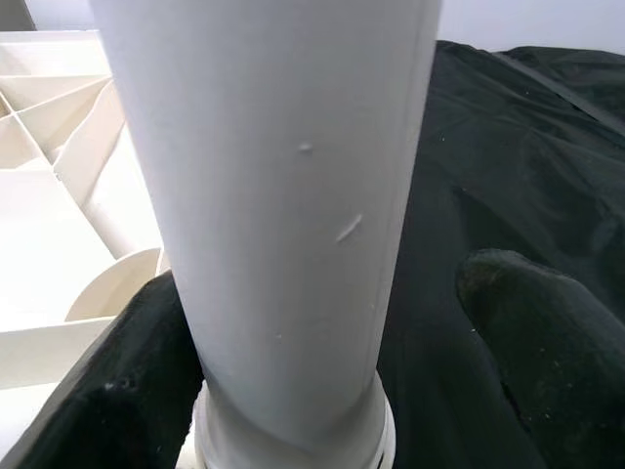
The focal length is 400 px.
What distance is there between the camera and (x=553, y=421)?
0.209 ft

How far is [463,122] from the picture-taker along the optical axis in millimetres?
400

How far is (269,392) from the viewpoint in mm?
65

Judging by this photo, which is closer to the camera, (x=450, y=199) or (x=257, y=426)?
(x=257, y=426)

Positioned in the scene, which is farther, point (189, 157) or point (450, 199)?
point (450, 199)

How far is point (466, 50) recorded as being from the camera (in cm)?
50.1

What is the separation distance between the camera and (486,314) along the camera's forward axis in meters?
0.08

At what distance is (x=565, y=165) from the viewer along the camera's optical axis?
0.35m

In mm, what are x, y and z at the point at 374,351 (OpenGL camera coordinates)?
(12, -23, -75)

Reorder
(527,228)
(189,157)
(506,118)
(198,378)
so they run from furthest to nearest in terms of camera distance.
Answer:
1. (506,118)
2. (527,228)
3. (198,378)
4. (189,157)

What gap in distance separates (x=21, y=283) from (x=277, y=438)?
0.706 ft

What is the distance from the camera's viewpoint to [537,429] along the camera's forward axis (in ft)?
0.22

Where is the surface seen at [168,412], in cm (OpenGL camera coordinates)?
(-2.3, -2.9, -6.2)

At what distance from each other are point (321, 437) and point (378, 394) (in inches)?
0.71

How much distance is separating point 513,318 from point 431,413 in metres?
0.10

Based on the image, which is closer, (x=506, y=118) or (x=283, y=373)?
(x=283, y=373)

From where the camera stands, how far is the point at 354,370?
69mm

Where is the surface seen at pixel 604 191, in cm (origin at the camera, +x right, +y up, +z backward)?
(23.4, 3.1, -31.3)

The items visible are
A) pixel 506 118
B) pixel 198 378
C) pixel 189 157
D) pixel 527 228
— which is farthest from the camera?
pixel 506 118

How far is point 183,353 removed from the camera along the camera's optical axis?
6.7 cm

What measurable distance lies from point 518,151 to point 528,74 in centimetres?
17.4
